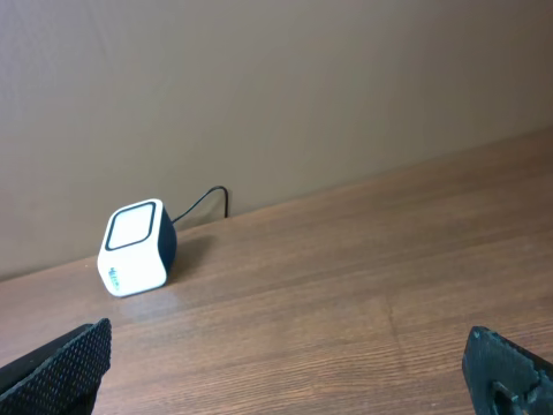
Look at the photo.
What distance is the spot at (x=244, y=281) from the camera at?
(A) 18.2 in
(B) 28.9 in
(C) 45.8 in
A
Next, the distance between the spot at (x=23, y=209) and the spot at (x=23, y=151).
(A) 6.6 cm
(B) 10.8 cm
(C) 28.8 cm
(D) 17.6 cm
B
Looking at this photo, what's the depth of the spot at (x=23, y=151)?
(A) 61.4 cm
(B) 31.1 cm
A
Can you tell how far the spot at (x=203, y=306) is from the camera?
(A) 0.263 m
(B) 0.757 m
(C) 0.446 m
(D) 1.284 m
C
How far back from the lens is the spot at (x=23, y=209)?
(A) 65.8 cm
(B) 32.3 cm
A
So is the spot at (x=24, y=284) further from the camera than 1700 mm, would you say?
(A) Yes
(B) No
B
